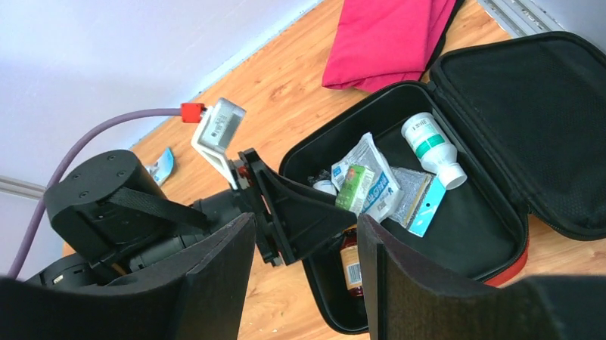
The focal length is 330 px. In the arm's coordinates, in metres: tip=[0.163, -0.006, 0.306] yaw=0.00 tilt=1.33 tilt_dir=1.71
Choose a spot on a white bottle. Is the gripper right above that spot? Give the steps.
White bottle: at (435, 151)
Where the gripper would land: (436, 286)
Error right in the picture ≈ 0.031 m
Error up in the picture ≈ 0.147 m
Picture right, in the arm's axes = (cos(yaw), sin(yaw)) = (cos(0.00), sin(0.00)) = (1.000, 0.000)
Picture up, in the arm's axes = (-sin(yaw), cos(yaw)) = (0.000, 1.000)
Move = error right · picture right + error up · picture up = 0.031 · (1.000, 0.000) + 0.147 · (0.000, 1.000) = (0.031, 0.147) m
Goal = tip + move = (0.163, -0.006) + (0.031, 0.147) = (0.194, 0.141) m
Distance to move = √(0.031² + 0.147²) = 0.150 m
Lined up (within 0.02 m)? 0.150 ≥ 0.02, so no
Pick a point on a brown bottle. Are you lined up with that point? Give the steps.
Brown bottle: at (348, 247)
Where the gripper would land: (436, 286)
Error right in the picture ≈ -0.088 m
Error up in the picture ≈ 0.045 m
Picture right, in the arm's axes = (cos(yaw), sin(yaw)) = (cos(0.00), sin(0.00)) = (1.000, 0.000)
Picture up, in the arm's axes = (-sin(yaw), cos(yaw)) = (0.000, 1.000)
Move = error right · picture right + error up · picture up = -0.088 · (1.000, 0.000) + 0.045 · (0.000, 1.000) = (-0.088, 0.045) m
Goal = tip + move = (0.163, -0.006) + (-0.088, 0.045) = (0.075, 0.039) m
Distance to move = √((-0.088)² + 0.045²) = 0.099 m
Lined up (within 0.02 m)? 0.099 ≥ 0.02, so no
